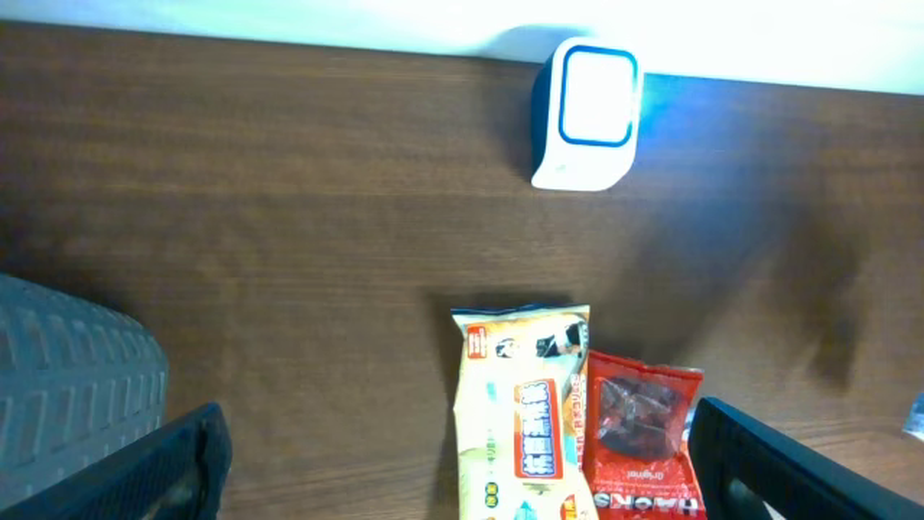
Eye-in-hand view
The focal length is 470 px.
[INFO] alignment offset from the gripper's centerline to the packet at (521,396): 0.050 m to the right and 0.217 m down.
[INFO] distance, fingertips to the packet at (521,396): 0.333 m.
